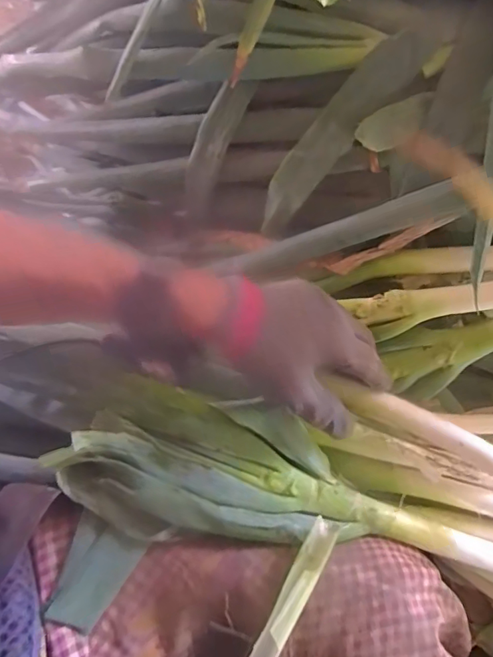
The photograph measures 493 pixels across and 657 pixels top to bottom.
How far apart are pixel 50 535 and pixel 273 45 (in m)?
0.400

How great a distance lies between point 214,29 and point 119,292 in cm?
22.8

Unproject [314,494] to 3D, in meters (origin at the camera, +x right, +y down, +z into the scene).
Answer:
(0.059, 0.130, 0.386)

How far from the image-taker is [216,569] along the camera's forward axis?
0.364 m

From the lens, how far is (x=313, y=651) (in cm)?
34.5

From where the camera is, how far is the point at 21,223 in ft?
1.119

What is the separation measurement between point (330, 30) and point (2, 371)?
0.351 meters

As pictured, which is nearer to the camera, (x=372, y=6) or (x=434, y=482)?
(x=372, y=6)

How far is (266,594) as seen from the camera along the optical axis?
1.163 ft

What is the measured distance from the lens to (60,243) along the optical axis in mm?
341

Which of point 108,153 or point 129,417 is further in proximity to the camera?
point 108,153

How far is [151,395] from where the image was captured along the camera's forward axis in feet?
1.248

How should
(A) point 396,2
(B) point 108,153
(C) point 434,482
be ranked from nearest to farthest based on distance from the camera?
(A) point 396,2
(C) point 434,482
(B) point 108,153

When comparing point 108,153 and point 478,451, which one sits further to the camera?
point 108,153

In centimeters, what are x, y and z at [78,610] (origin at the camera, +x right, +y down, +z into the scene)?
(-10.4, 18.8, 36.6)

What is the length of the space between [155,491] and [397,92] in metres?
0.344

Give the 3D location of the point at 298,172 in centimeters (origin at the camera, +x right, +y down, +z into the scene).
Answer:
(4.8, -13.1, 39.5)

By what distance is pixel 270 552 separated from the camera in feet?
1.208

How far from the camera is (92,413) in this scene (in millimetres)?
377

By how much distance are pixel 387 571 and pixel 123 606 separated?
18.9 cm

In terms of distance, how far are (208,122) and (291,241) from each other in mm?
123

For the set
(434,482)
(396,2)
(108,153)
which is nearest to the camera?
(396,2)

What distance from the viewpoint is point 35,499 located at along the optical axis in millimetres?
370
